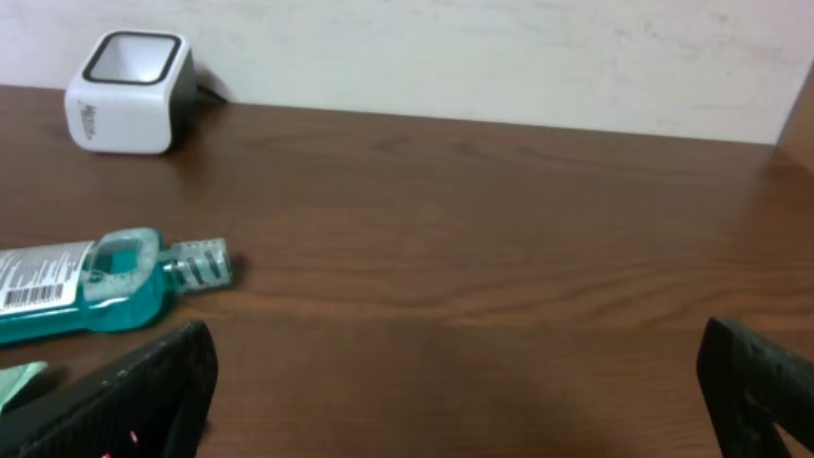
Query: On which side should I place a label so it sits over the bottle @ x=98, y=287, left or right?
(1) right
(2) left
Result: (2) left
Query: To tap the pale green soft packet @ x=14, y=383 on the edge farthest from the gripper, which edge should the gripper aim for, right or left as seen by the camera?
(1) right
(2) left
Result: (2) left
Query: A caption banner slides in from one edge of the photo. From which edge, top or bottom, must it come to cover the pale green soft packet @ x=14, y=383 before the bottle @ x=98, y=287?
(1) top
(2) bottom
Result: (2) bottom
